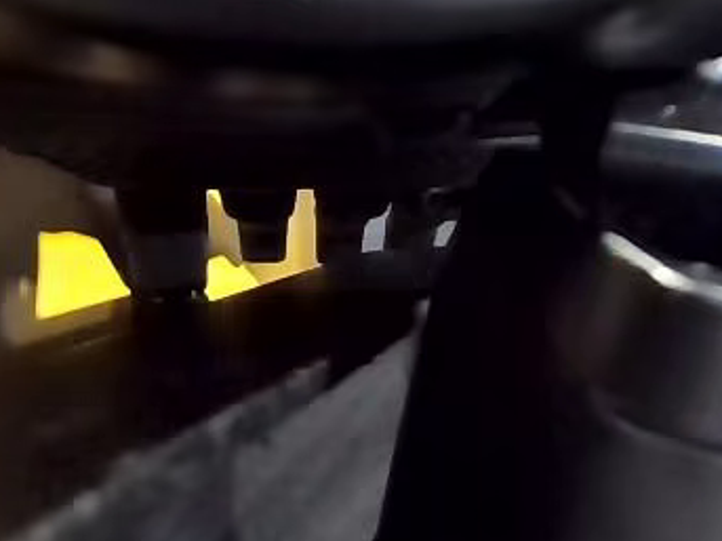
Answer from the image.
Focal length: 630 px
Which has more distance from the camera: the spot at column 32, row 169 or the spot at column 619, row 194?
spot at column 32, row 169
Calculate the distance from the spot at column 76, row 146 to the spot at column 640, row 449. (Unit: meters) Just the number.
0.063
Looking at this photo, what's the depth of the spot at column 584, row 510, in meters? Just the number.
0.054
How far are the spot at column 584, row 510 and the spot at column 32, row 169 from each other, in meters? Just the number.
0.113
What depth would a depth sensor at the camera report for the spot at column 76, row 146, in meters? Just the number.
0.068
